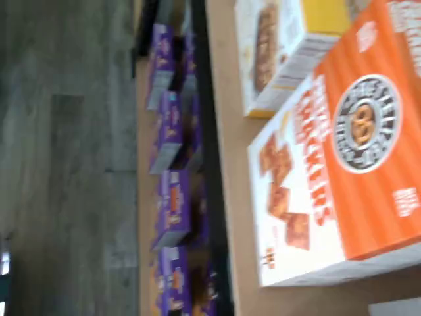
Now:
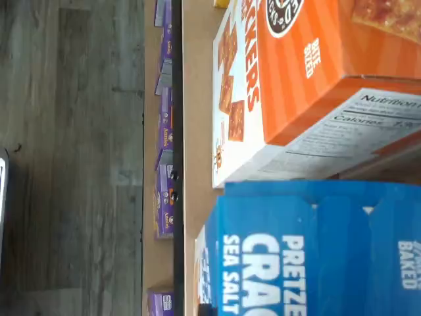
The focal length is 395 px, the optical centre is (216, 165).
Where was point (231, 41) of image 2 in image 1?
[281, 157]
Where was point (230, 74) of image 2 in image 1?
[284, 185]
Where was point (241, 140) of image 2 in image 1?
[307, 249]
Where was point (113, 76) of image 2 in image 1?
[105, 158]
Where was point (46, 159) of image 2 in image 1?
[37, 245]
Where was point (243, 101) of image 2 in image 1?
[307, 214]
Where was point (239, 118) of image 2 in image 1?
[302, 228]
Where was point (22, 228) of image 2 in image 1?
out of view
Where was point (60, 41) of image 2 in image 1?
[53, 126]
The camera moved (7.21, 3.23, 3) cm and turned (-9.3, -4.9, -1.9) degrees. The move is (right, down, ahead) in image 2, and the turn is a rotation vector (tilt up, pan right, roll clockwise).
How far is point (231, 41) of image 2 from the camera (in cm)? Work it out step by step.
Same point in image 1: (281, 157)
Lens distortion: small
Corrected for the turn = (281, 157) rotated by (9.3, 4.9, 1.9) degrees = (319, 94)
Disparity in x = 319 - 231 = 88 px
Pixels from centre = 319 - 216 = 103 px
Depth = (focal length * move right - pixels from centre * move ahead) / disparity = (395 * 7.21 - 103 * 3) / 88 = (2847.95 - 309) / 88 = 2538.95 / 88 = 28.9 cm
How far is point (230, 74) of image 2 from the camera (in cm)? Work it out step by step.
Same point in image 1: (284, 185)
Lens distortion: small
Corrected for the turn = (284, 185) rotated by (9.3, 4.9, 1.9) degrees = (320, 123)
Disparity in x = 320 - 230 = 90 px
Pixels from centre = 320 - 216 = 104 px
Depth = (focal length * move right - pixels from centre * move ahead) / disparity = (395 * 7.21 - 104 * 3) / 90 = (2847.95 - 312) / 90 = 2535.95 / 90 = 28.2 cm
